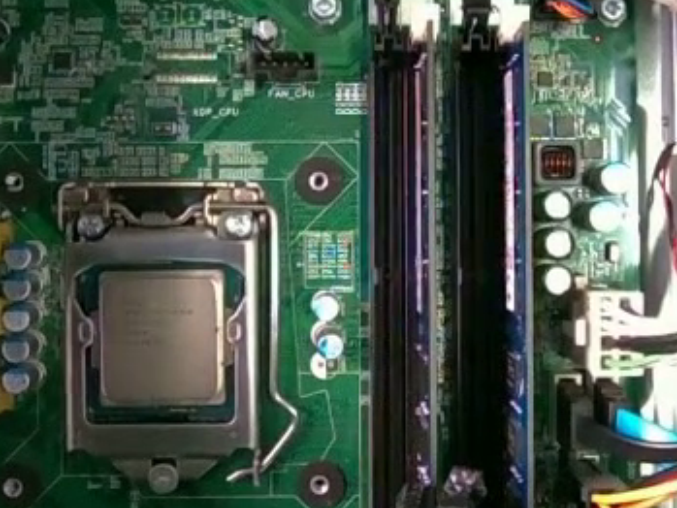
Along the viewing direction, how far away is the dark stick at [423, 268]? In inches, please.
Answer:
7.3 in
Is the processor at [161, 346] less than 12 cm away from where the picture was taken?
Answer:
no
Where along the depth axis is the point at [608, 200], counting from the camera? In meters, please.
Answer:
0.184 m
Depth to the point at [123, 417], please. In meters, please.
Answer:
0.191 m
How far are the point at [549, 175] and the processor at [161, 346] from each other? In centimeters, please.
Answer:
10.2 cm
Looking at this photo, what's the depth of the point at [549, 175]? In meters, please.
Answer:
0.183 m
